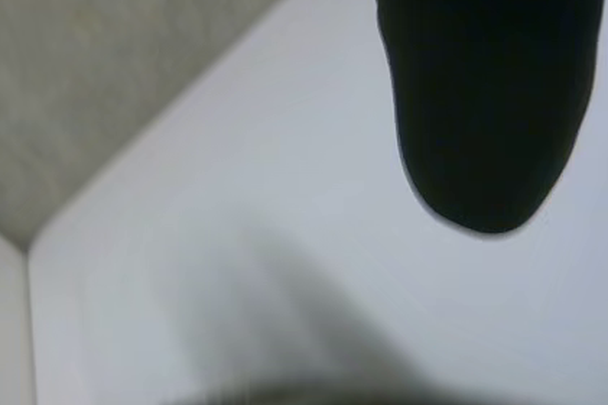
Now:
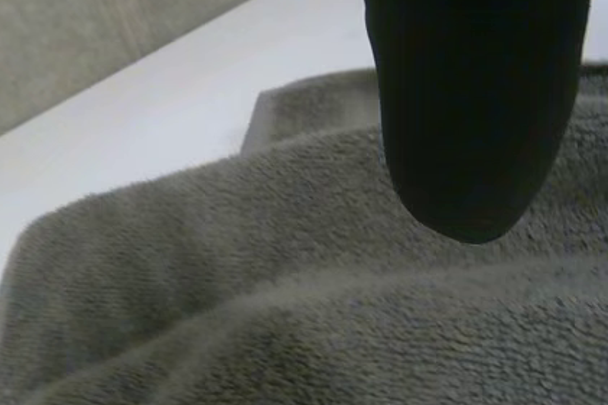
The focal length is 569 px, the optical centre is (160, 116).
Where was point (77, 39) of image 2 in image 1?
out of view
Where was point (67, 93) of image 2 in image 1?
out of view
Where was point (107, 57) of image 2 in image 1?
out of view
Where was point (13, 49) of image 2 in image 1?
out of view
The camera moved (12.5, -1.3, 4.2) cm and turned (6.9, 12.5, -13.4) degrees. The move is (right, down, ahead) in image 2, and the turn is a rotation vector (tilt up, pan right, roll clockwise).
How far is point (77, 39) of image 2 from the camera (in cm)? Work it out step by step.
Match in image 1: out of view, so can't triangulate
Depth by eye ≈ 70.0 cm
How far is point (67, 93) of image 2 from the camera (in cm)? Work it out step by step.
Match in image 1: out of view, so can't triangulate
Depth by eye ≈ 71.1 cm
